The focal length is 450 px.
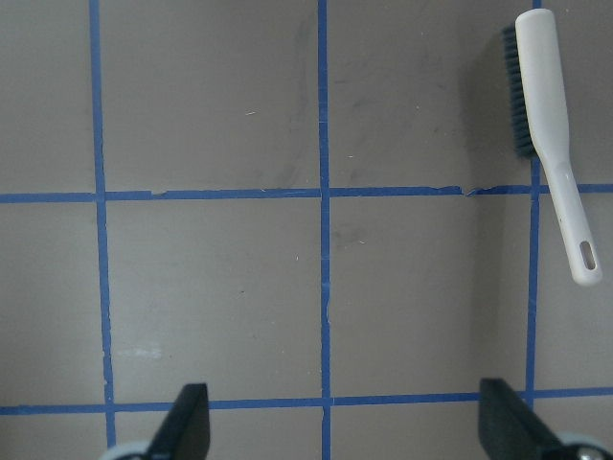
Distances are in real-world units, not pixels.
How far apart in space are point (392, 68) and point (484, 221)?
0.198 m

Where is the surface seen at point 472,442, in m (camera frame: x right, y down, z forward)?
(0.194, 0.247, 0.521)

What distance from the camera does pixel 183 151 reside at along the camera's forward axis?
482 mm

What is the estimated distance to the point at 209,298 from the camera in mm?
495

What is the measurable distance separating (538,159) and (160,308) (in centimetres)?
45.4

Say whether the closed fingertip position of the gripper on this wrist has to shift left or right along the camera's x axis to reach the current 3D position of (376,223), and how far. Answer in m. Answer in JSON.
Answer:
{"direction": "right", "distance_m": 0.065}

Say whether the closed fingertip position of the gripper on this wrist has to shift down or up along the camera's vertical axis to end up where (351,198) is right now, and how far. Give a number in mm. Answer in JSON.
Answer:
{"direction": "up", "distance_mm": 94}

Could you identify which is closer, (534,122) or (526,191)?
(534,122)

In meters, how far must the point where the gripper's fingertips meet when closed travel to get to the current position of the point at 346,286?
0.341

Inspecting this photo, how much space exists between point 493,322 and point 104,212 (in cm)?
45.3

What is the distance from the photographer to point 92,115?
18.69 inches

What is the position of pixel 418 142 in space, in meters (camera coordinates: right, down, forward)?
(0.122, -0.098, 0.490)

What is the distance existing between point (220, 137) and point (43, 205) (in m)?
0.206

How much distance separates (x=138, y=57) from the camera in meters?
0.472

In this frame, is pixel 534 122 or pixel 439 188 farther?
pixel 439 188

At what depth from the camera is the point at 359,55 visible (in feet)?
1.576

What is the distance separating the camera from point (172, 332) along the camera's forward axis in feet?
1.631

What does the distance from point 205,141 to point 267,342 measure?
23.3cm

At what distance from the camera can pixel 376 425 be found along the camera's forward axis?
1.689 feet

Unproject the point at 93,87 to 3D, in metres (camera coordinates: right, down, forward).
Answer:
(-0.228, -0.153, 0.472)

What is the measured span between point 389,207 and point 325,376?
0.205m

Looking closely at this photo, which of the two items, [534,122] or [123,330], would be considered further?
[123,330]

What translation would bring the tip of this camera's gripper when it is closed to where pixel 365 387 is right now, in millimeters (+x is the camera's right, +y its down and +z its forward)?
(54, 121, 350)

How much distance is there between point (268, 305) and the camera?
499mm

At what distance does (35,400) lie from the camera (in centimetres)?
49.7
